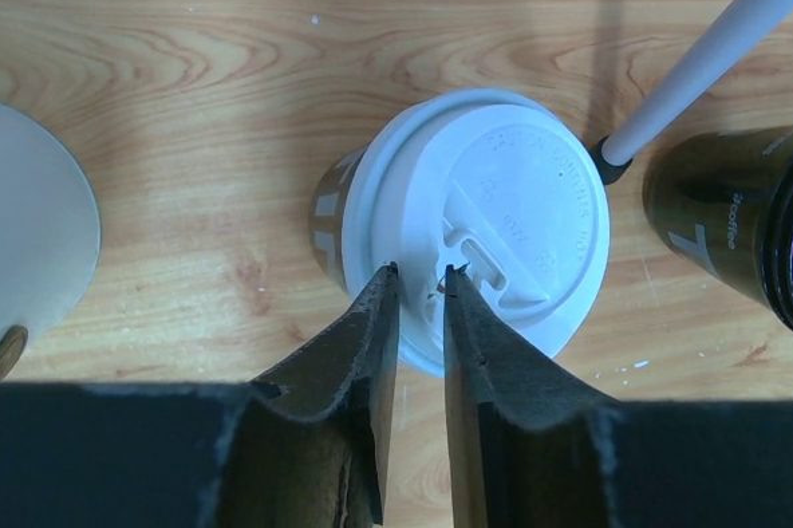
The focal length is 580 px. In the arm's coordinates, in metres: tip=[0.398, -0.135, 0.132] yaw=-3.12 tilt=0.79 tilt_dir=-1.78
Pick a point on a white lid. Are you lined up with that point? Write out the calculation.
White lid: pixel (477, 193)
Going straight down, the gripper lands at: (363, 216)
Error right in the image ≈ 0.017 m
Error up in the image ≈ 0.021 m
Image right, in the arm's axes = (cos(yaw), sin(yaw)) = (cos(-3.12), sin(-3.12)) = (-1.000, -0.022)
Image up, in the arm's axes = (-sin(yaw), cos(yaw)) = (0.022, -1.000)
Move = error right * image right + error up * image up = 0.017 * (-1.000, -0.022) + 0.021 * (0.022, -1.000) = (-0.017, -0.021) m
Goal = tip + move = (0.398, -0.135) + (-0.017, -0.021) = (0.381, -0.156) m
Distance to move = sqrt((-0.017)^2 + (-0.021)^2) = 0.027 m
Lined up (within 0.02 m)? 0.027 >= 0.02, so no
